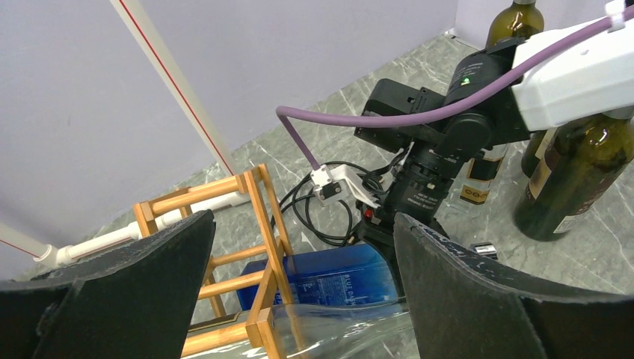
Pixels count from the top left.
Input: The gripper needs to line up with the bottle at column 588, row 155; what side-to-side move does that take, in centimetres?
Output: Right 29.1 centimetres.
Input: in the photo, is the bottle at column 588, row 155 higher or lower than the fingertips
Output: Higher.
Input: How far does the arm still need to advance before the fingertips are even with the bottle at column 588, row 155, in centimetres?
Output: 15.5 centimetres.
